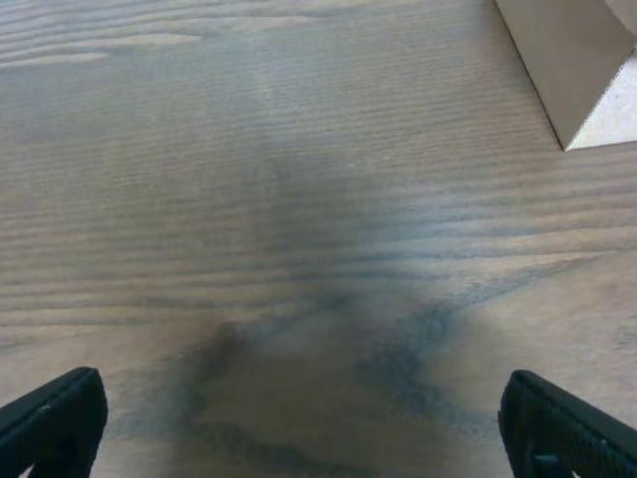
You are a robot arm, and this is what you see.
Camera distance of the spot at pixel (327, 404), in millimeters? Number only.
167
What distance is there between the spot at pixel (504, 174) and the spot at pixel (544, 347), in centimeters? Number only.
8.2
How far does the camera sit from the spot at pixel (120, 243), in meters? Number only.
0.206
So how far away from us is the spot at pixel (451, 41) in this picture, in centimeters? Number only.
25.1
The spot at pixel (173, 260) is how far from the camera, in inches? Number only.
7.9
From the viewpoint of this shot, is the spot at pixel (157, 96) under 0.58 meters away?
Yes.
